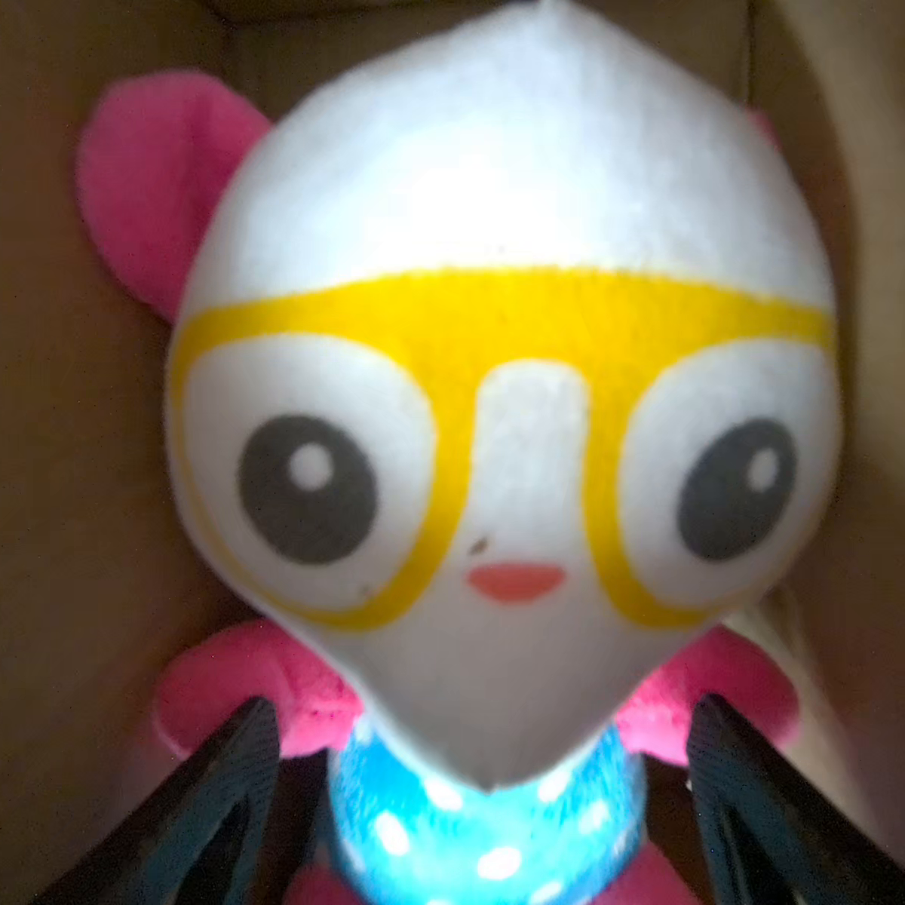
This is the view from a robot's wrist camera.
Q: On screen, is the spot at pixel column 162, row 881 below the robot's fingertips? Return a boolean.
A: true
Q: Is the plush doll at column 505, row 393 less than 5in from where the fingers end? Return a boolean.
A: true
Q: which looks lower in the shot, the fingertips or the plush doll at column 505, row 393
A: the fingertips
